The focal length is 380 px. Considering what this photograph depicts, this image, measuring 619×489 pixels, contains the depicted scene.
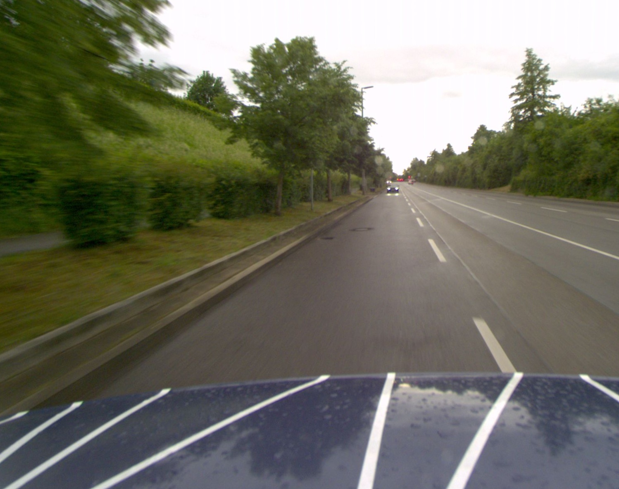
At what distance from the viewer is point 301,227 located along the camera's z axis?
40.2 ft

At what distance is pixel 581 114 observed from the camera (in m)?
25.5

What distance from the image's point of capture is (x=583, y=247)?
26.4 feet

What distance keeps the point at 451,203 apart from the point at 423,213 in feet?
26.9

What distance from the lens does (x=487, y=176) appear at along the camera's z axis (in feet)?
140

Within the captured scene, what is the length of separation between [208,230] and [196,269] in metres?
3.53

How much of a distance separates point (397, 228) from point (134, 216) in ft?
29.2

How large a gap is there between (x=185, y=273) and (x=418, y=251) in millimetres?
5121

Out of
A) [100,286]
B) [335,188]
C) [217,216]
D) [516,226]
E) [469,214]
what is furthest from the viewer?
[335,188]

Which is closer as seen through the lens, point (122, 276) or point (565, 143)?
point (122, 276)

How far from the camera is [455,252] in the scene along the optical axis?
846cm

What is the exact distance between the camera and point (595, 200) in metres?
17.8

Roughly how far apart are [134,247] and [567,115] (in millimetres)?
31812

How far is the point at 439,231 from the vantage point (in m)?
12.2

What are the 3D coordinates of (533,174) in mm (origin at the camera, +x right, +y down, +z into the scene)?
(18794, -5620, 28050)

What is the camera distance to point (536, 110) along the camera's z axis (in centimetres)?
3527

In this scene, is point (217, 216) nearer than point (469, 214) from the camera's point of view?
Yes

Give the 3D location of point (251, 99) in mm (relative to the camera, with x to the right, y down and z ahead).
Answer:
(-1754, -4614, 12112)

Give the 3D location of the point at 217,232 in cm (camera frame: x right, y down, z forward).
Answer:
(-213, -36, 1005)

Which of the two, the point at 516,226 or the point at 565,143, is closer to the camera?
the point at 516,226

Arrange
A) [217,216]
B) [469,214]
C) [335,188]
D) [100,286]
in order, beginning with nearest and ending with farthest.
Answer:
[100,286] < [217,216] < [469,214] < [335,188]

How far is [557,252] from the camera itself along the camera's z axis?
7.78m

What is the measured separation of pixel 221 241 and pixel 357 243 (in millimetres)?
3559
